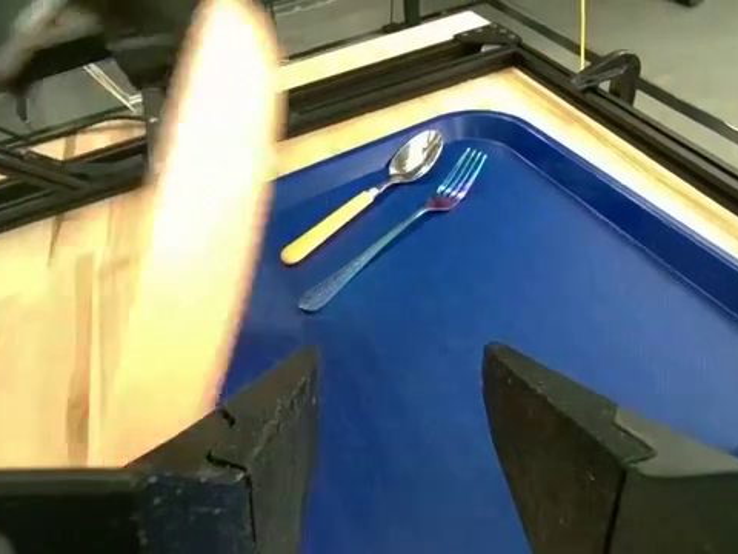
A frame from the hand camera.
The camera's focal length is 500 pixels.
With pixel (646, 373) as zero, what's the depth of the spoon @ (366, 194)?

14.3 cm

From the camera's point of view, is pixel (528, 26) more than 150 cm away? Write 1 for yes and 0 for no.

1

Can you see whether pixel (346, 334) or pixel (329, 105) is farther from the camera?

Pixel (329, 105)

Depth to pixel (132, 240), please.

45.1 cm

What's the range from the camera to pixel (99, 334)?

37.6 cm

Range to pixel (274, 283)?

38.9 cm

Estimate the distance that separates pixel (99, 334) and pixel (329, 105).

33.3 cm

